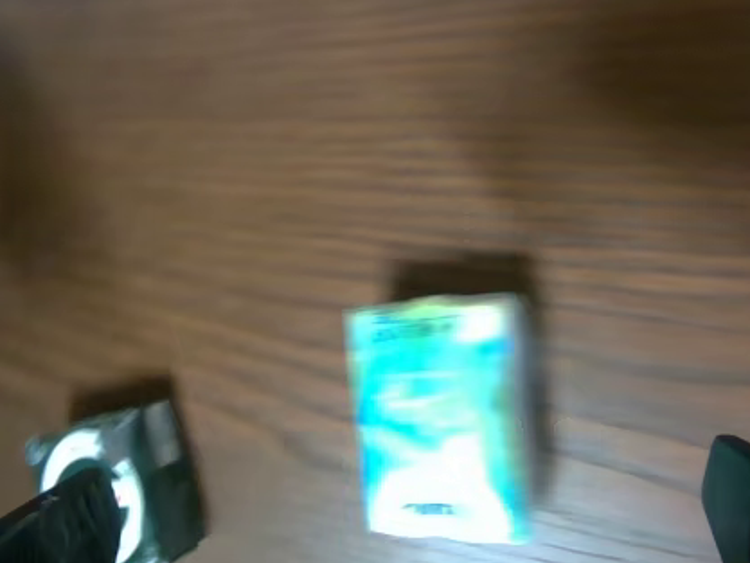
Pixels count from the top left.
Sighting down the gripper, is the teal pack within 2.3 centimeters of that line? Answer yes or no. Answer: no
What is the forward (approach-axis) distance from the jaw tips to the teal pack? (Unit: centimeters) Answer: 6.8 centimeters
